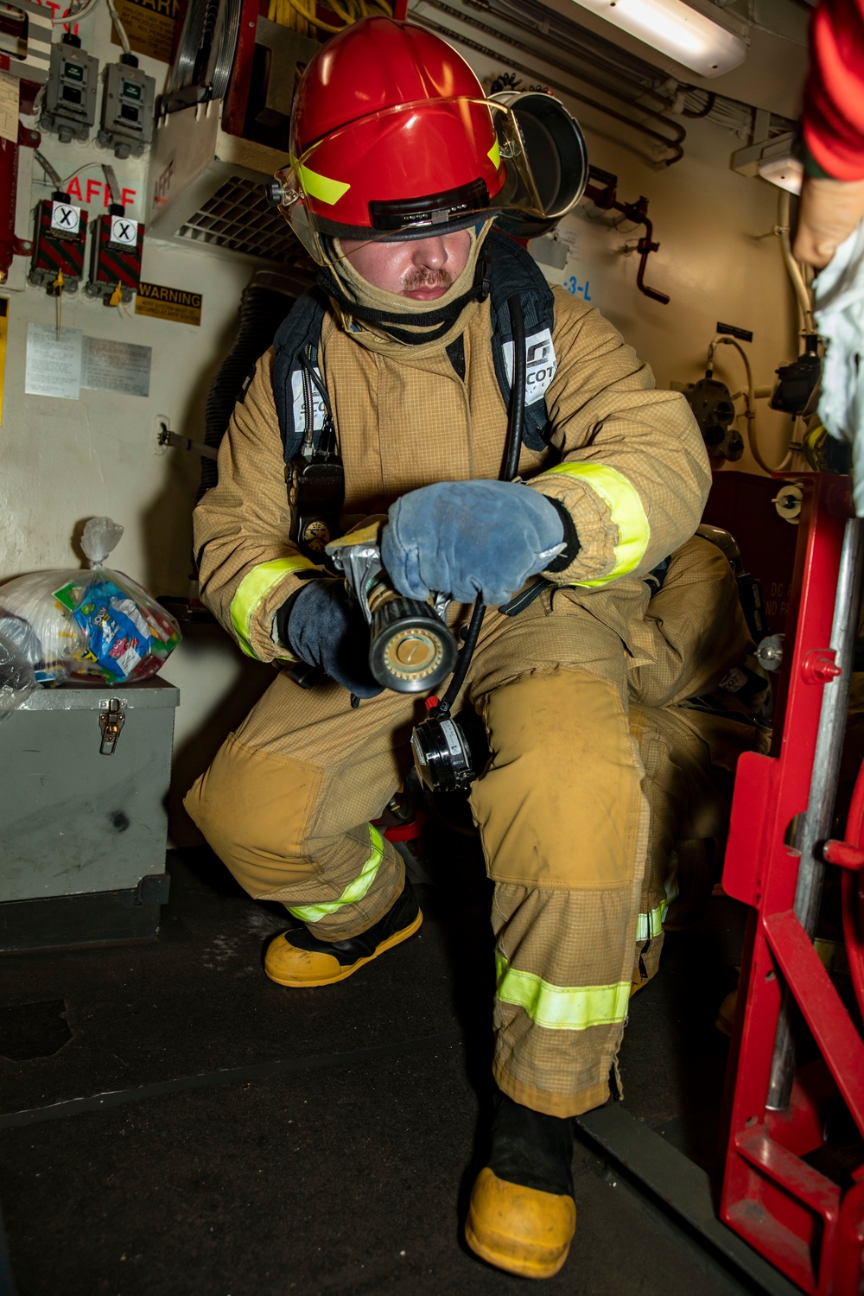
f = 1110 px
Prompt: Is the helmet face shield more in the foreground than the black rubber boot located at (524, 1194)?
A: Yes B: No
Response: B

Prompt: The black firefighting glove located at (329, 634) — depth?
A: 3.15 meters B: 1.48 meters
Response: B

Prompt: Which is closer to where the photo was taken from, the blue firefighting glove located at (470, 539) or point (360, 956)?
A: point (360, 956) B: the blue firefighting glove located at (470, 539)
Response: B

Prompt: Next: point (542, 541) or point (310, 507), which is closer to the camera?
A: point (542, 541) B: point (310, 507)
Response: A

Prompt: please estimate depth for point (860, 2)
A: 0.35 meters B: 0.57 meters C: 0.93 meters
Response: C

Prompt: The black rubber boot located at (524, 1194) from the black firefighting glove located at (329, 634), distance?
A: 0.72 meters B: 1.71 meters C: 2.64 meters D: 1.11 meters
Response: A

